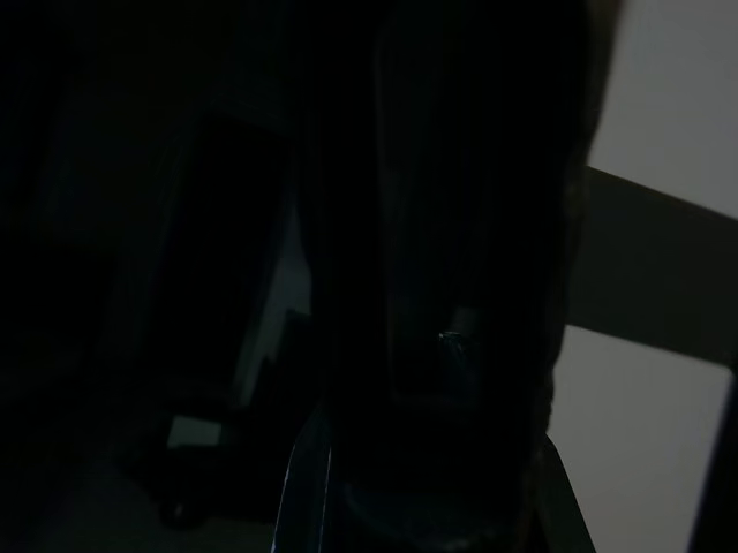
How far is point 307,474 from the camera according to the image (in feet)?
0.20

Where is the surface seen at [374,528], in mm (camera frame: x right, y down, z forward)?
(1, 34, 62)

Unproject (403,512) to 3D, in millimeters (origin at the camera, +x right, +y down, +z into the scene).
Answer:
(5, 32, 63)

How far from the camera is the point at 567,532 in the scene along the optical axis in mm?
65

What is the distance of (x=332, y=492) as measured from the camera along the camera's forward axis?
6.2cm

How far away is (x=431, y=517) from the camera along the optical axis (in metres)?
0.06

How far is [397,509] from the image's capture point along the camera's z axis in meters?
0.06

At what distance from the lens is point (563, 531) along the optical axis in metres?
0.07

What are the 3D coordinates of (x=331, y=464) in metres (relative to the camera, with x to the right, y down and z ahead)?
(-0.005, 0.024, 0.059)

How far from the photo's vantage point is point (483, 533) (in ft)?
0.21

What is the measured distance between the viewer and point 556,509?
6.7 centimetres

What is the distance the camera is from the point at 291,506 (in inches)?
2.43
